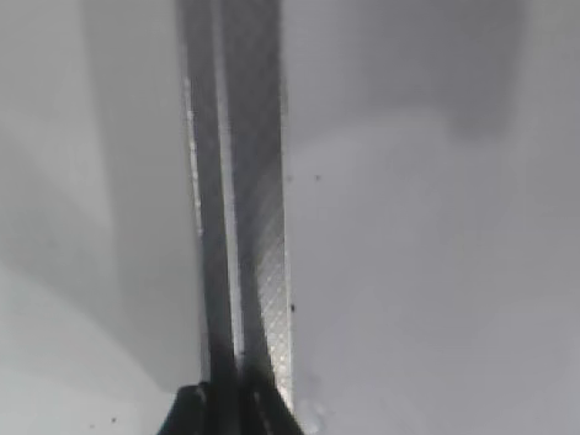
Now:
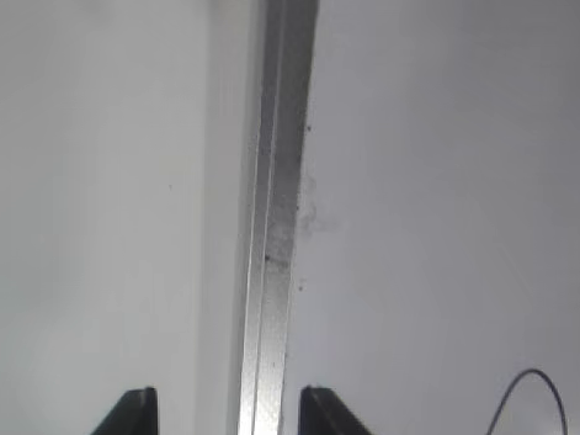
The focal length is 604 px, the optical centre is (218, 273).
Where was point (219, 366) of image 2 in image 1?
out of view
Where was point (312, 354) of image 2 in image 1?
out of view
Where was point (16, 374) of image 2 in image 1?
out of view
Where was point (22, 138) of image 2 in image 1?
out of view
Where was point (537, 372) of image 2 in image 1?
out of view
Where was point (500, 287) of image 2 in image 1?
out of view
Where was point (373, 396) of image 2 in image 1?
out of view
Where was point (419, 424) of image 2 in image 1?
out of view
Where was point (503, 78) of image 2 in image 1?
out of view
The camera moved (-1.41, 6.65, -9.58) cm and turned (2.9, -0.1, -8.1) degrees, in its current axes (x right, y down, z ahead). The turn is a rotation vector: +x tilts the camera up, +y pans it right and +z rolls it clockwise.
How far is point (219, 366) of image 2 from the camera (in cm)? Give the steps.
In image 1: out of view, so can't triangulate
Depth ≈ 22.8 cm
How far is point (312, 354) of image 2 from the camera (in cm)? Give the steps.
In image 1: out of view, so can't triangulate
Depth ≈ 22.7 cm
